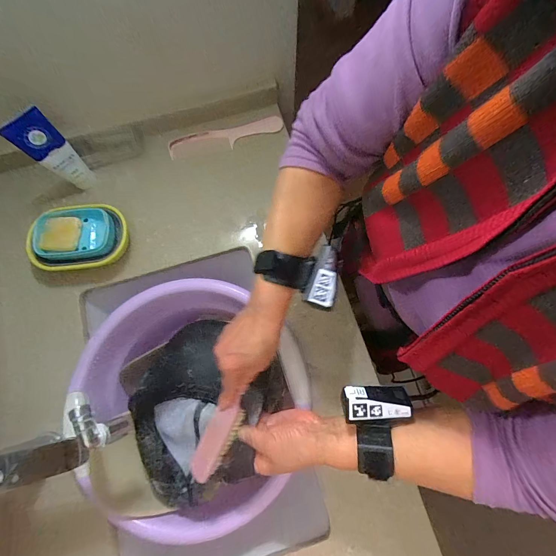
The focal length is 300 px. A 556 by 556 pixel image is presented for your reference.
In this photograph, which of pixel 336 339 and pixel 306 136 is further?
pixel 336 339

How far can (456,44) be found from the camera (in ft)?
0.561

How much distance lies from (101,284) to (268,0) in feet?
1.598

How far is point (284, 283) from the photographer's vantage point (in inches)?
12.60

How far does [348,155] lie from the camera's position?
278 mm

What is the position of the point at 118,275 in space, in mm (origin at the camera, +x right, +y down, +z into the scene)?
(-271, -5, 501)

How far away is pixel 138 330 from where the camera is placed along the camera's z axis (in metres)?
0.487

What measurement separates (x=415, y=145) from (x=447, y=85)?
4.8cm

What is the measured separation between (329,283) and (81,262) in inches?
15.76

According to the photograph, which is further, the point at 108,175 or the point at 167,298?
the point at 108,175

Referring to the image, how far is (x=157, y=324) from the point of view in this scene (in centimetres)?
50.0

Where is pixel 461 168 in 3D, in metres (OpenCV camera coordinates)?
(0.122, -0.073, 0.197)

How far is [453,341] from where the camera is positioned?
23.5 cm

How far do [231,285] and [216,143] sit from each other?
0.290 m

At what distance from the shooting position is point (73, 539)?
1.345 ft

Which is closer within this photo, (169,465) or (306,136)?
(306,136)

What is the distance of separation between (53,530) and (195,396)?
255 mm

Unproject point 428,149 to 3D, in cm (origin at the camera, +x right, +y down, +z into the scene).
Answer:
(11.0, -9.3, 21.5)

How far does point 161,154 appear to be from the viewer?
1.861ft

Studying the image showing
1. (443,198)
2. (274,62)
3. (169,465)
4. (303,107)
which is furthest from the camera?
(274,62)

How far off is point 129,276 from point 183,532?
378 millimetres

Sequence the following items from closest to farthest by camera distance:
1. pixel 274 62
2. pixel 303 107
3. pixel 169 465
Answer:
pixel 303 107 < pixel 169 465 < pixel 274 62

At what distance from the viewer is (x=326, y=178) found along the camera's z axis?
0.979 feet
